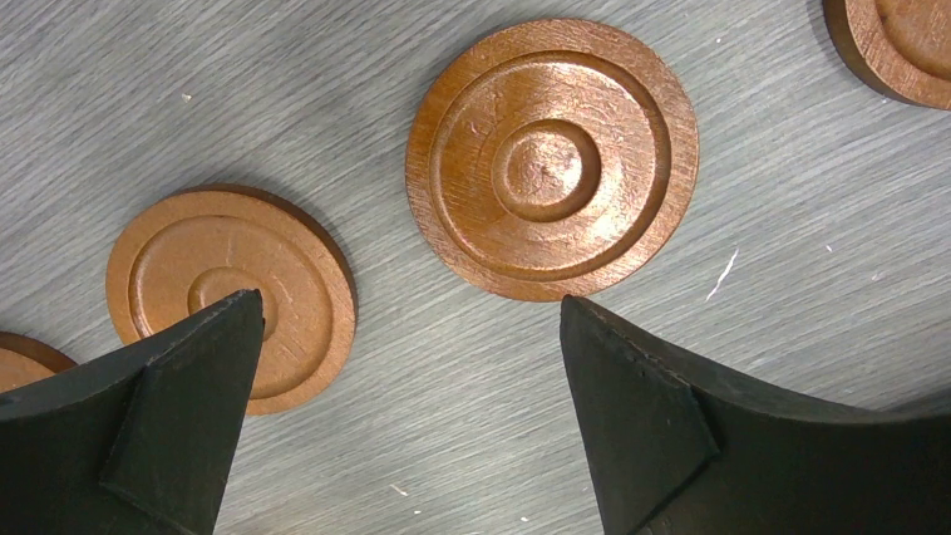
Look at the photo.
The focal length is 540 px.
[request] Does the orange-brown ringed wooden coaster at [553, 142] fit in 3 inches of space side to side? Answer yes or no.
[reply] no
